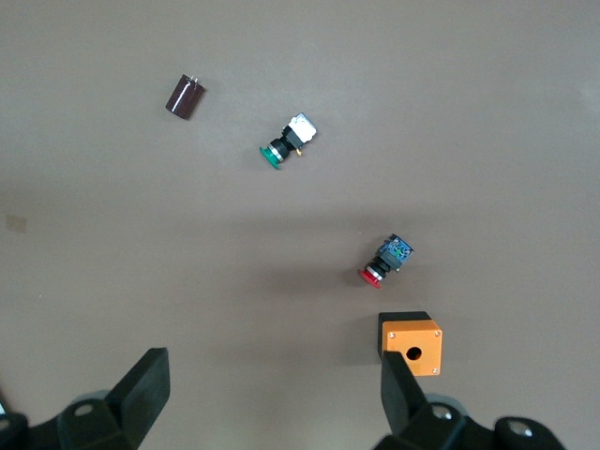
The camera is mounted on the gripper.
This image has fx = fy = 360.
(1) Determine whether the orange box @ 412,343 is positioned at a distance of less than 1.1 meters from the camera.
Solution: Yes.
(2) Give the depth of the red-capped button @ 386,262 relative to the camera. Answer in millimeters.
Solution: About 520 millimeters.
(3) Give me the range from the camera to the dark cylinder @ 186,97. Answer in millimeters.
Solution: About 479 millimeters.
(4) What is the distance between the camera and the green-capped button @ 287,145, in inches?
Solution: About 19.3 inches.
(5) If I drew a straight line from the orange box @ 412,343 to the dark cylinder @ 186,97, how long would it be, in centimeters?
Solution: About 45.6 centimeters.
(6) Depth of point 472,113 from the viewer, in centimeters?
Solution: About 50.7 centimeters.
